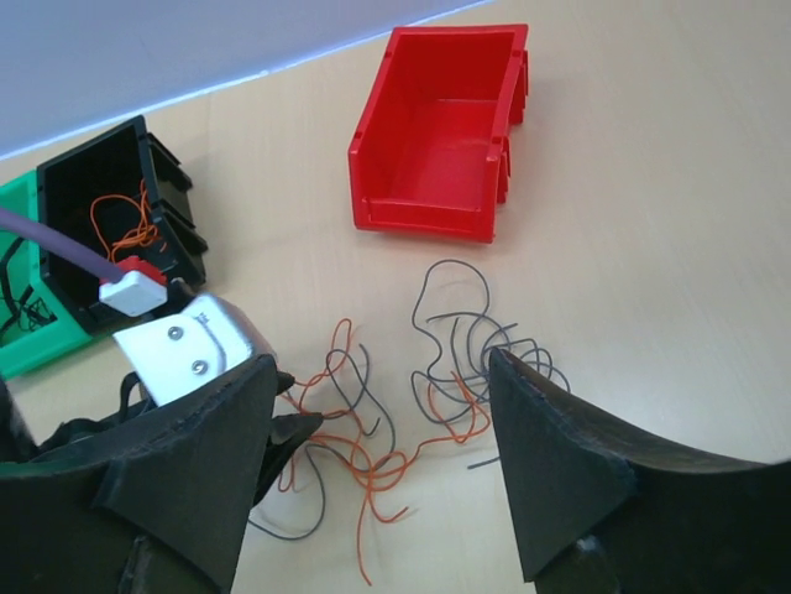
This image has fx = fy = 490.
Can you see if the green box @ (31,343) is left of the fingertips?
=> Yes
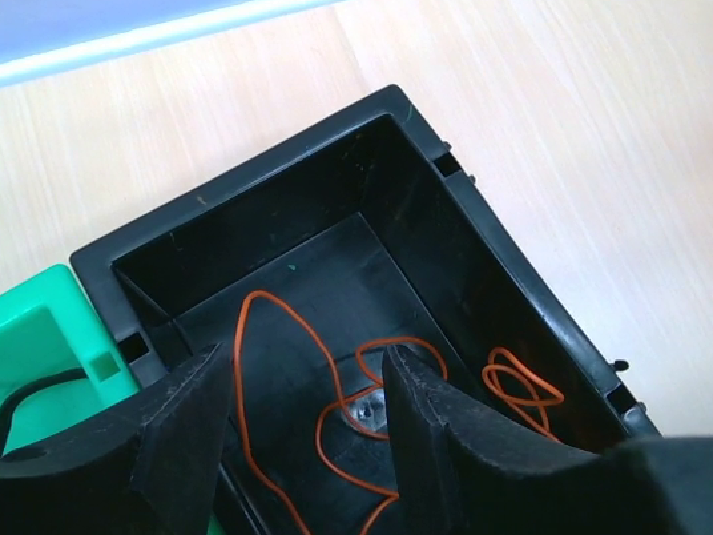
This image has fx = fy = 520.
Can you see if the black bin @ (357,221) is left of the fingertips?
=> No
